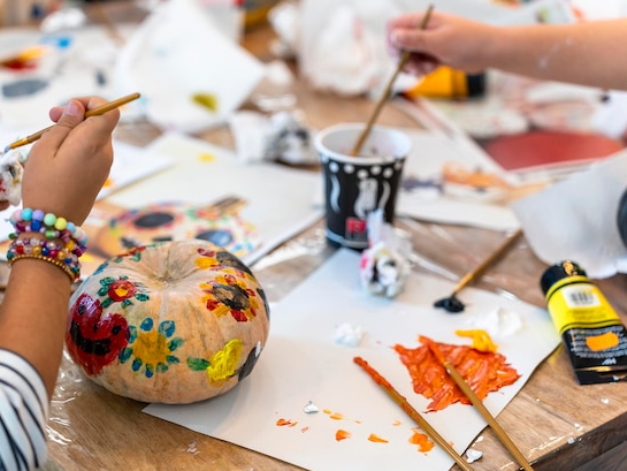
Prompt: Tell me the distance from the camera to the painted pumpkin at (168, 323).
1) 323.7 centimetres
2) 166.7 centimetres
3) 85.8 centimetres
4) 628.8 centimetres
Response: 3

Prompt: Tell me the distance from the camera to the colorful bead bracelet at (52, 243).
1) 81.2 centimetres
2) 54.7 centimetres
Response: 1

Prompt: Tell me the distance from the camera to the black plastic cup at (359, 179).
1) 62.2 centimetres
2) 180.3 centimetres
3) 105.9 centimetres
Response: 3

